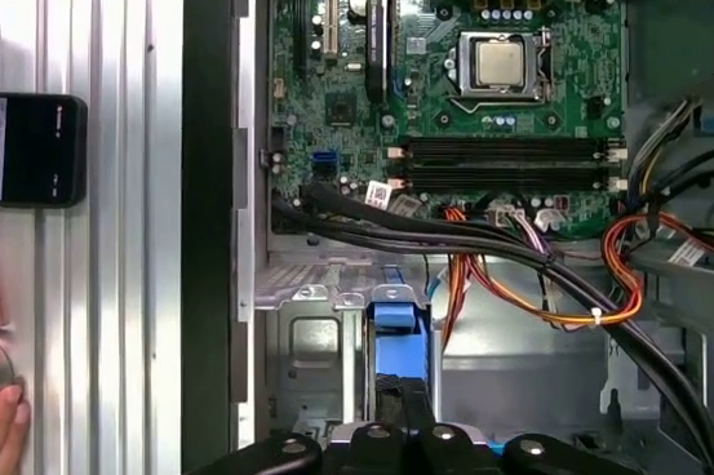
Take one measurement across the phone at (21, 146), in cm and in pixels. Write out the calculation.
Physical size ≈ 7.9 cm
Opposite edges: (20, 207), (23, 93)
Apparent size = √((23 - 20)² + (207 - 93)²) = 114 px
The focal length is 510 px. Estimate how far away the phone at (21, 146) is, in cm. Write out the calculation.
Depth = focal length × physical size / apparent size = 510 × 7.9 / 114 = 35.3 cm
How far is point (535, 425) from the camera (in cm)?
36.5
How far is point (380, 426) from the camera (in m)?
0.12
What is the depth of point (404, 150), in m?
0.34
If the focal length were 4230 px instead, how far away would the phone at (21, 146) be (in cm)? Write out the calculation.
Depth = focal length × physical size / apparent size = 4230 × 7.9 / 114 = 293.1 cm
